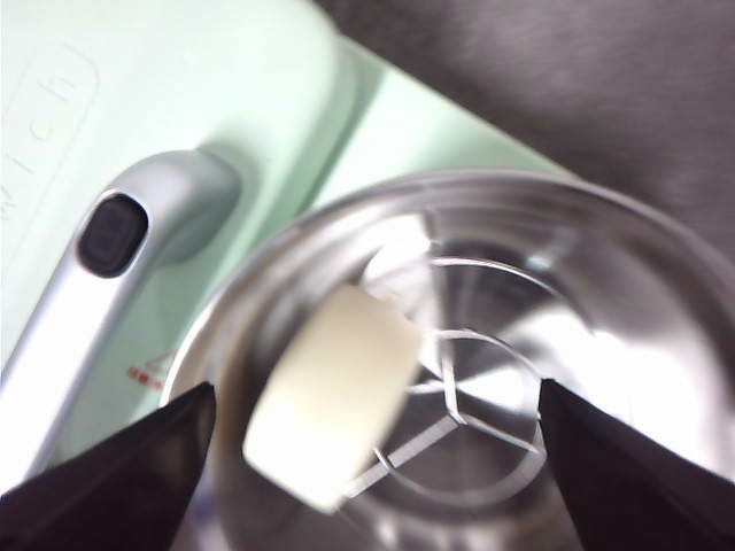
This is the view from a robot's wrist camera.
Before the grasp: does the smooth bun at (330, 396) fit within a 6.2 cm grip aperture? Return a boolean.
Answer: True
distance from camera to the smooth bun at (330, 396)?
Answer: 13.4 cm.
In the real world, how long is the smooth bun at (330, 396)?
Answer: 5.9 cm.
